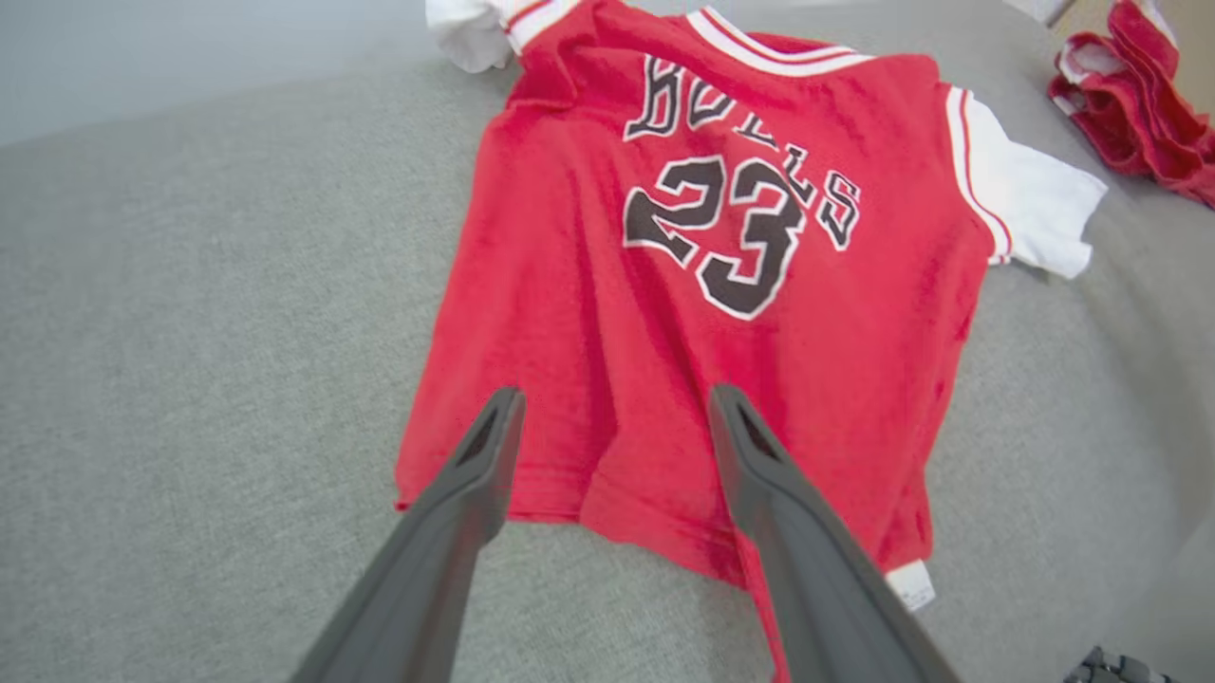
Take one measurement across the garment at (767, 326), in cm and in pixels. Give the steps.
Physical size ≈ 24.1 cm
Opposite edges: (473, 197), (946, 405)
Size in the image = √((946 − 473)² + (405 − 197)²) = 517 px
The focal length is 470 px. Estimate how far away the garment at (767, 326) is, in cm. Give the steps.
Depth = focal length × physical size / size in the image = 470 × 24.1 / 517 = 21.9 cm
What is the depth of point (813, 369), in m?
0.185
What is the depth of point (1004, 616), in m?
0.183
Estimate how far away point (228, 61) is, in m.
0.427
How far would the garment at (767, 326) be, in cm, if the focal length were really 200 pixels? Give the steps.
Depth = focal length × physical size / size in the image = 200 × 24.1 / 517 = 9.3 cm
